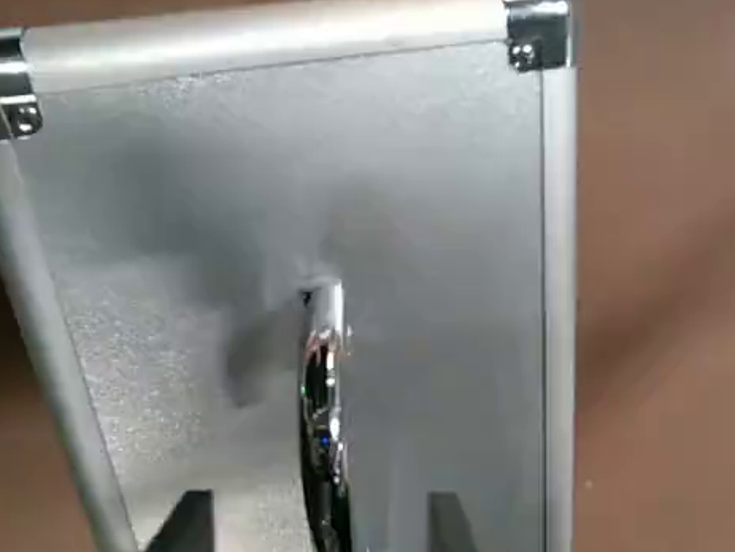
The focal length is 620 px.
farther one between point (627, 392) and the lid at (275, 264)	point (627, 392)
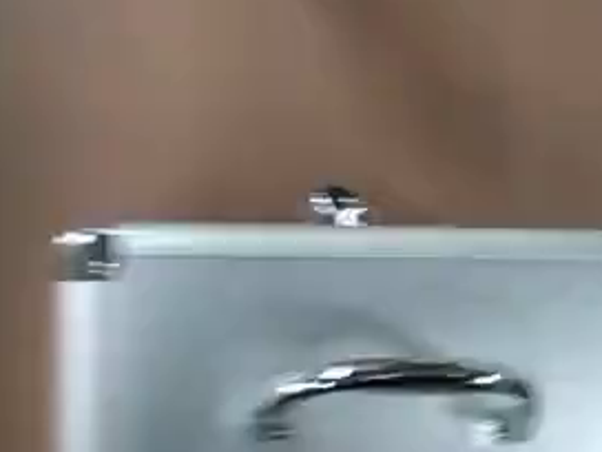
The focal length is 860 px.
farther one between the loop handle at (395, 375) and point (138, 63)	point (138, 63)
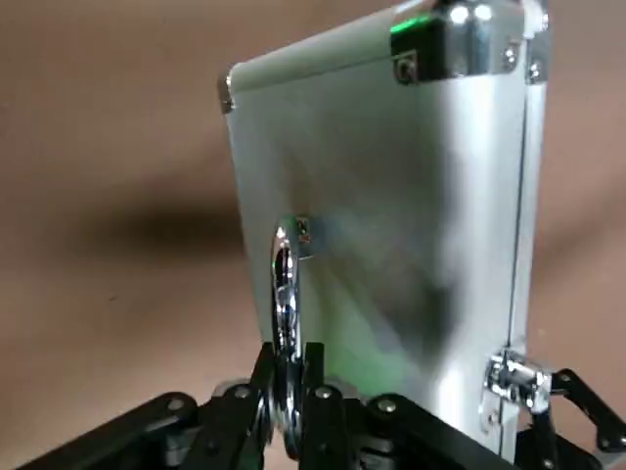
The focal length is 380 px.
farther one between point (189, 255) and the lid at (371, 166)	point (189, 255)
